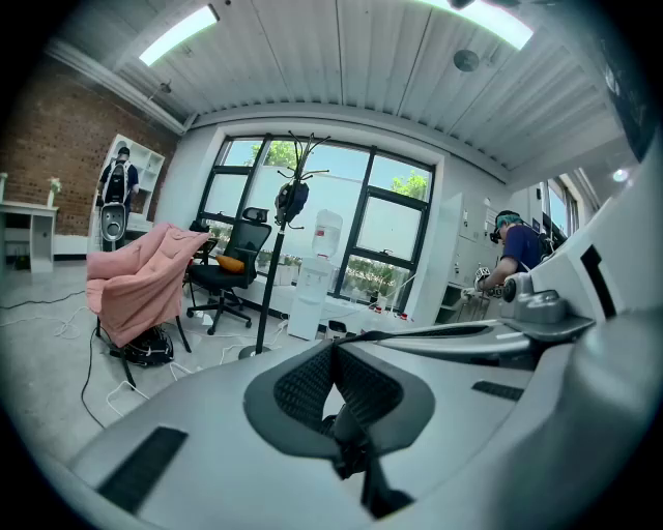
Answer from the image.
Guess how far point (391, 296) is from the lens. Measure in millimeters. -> About 2016 millimeters.
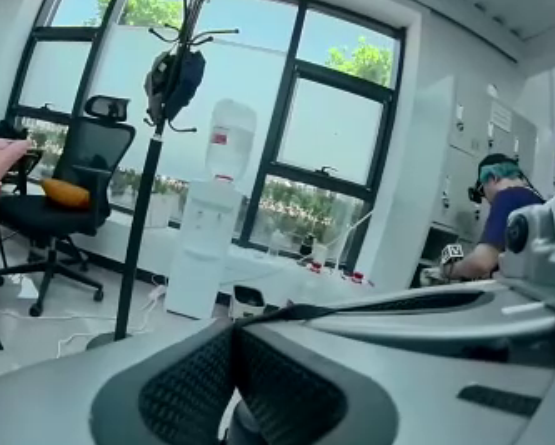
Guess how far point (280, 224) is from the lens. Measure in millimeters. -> About 2043 millimeters.
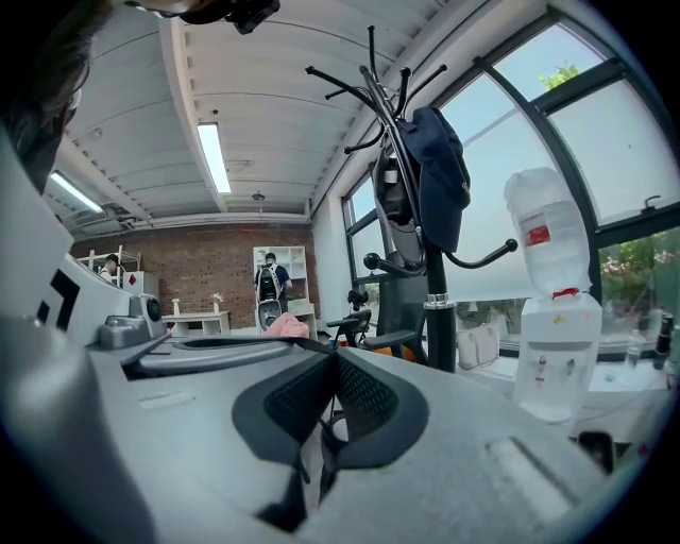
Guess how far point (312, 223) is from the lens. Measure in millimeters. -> About 3446 millimeters.
